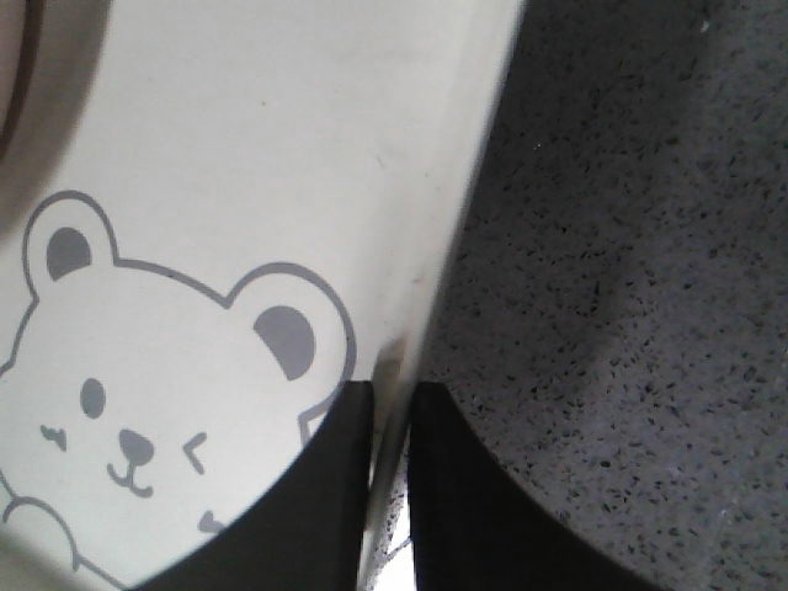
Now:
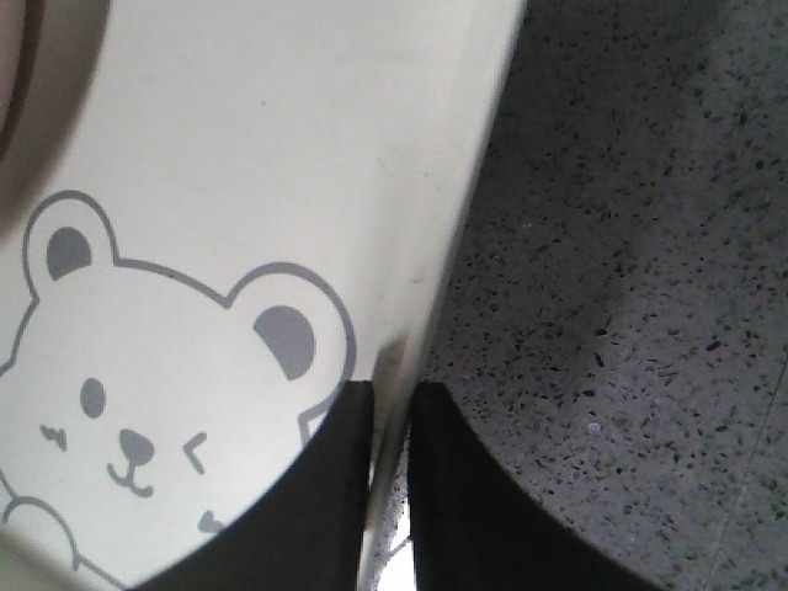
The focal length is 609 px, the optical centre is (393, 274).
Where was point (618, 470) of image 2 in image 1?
[704, 213]
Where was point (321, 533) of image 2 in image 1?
on the gripper
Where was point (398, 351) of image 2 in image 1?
moved
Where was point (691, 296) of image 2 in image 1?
[781, 24]
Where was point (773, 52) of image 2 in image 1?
out of view
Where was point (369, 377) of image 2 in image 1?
moved
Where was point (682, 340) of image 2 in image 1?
[773, 70]
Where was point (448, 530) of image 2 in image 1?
on the gripper
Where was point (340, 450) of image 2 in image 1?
on the gripper
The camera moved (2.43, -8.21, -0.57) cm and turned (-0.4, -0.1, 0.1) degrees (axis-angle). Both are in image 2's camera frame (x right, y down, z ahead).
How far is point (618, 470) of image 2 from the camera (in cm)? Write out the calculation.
Same point in image 1: (704, 213)
Lens distortion: small
With the camera's turn undone = (704, 213) rotated by (0.4, 0.1, -0.1) degrees = (705, 208)
Parallax in y = 208 - 470 = -262 px
Pixels from centre = 208 - 274 = -66 px
Depth = (focal length * move down - pixels from centre * move ahead) / parallax = (609 * (-8.21) - (-66) * (-0.57)) / (-262) = (-4999.89 - 37.62) / (-262) = -5037.51 / (-262) = 19.2 cm
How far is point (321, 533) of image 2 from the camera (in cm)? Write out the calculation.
Same point in image 1: it moves with the camera, so can't triangulate
Estimated depth: about 6.8 cm
